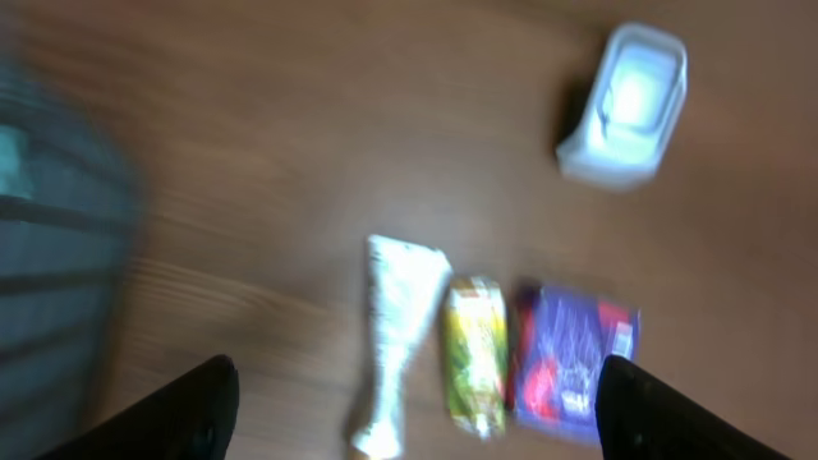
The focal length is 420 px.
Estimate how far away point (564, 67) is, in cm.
46.9
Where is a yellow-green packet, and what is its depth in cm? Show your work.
Location: (476, 308)
Edge pixels: (476, 277), (476, 433)
Size in pixels = 433 - 277 = 156 px
Actual size: about 14.8 cm
Distance = focal length * actual size / size in pixels = 420 * 14.8 / 156 = 39.8 cm
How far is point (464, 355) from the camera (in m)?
0.383
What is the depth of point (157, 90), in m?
0.385
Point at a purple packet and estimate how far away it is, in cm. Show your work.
Location: (578, 330)
Edge pixels: (543, 431), (588, 295)
Size in pixels = sqrt((588 - 543)^2 + (431 - 295)^2) = 143 px
Actual size: about 13.3 cm
Distance = focal length * actual size / size in pixels = 420 * 13.3 / 143 = 39.1 cm
